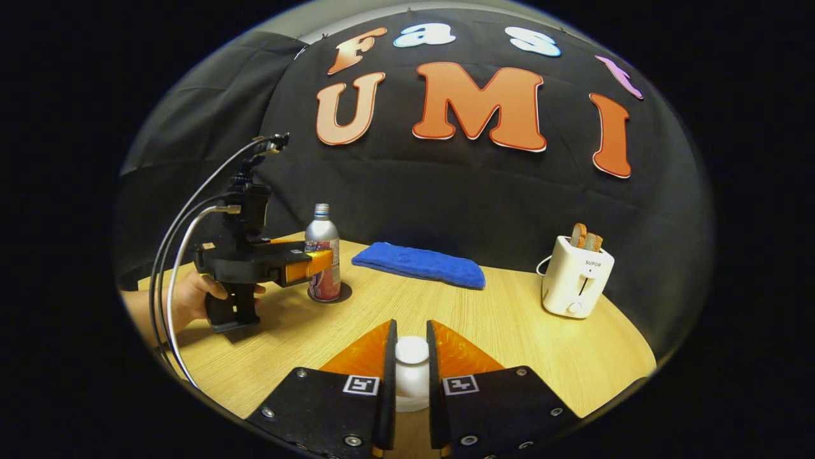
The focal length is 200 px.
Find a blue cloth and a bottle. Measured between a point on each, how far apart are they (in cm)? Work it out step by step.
Blue cloth: at (409, 262), depth ≈ 53.1 cm
Bottle: at (321, 231), depth ≈ 31.2 cm
Offset in the image plane ≈ 16.8 cm
Depth offset = 53.1 − 31.2 = 21.9 cm
Total distance = √(offset in the image plane² + depth offset²) = √(16.8² + 21.9²) = 27.6 cm
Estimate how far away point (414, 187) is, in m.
0.579
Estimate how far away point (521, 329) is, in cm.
29.5
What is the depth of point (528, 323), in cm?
30.9
